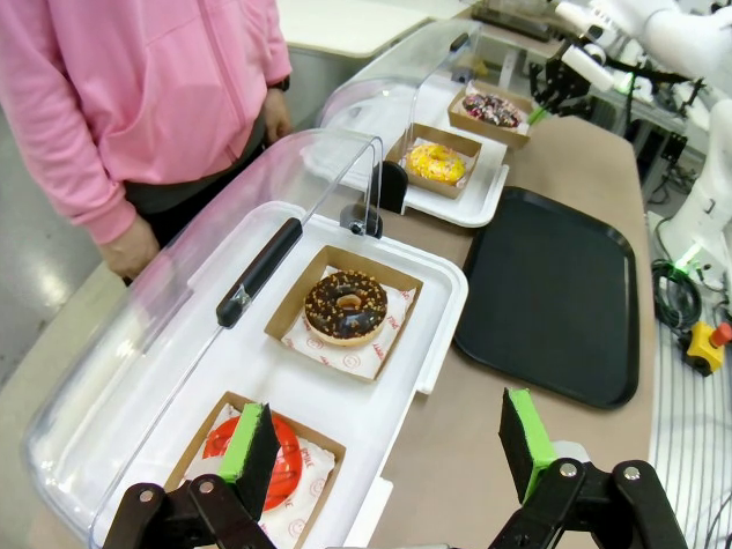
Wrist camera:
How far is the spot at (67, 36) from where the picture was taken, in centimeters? 31.4 cm
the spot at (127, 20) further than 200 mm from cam yes
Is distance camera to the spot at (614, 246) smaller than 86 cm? yes
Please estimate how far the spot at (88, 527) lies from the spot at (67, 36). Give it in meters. 0.457 m
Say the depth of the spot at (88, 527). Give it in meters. 0.175 m
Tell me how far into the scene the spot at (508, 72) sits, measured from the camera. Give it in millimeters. 1321 mm
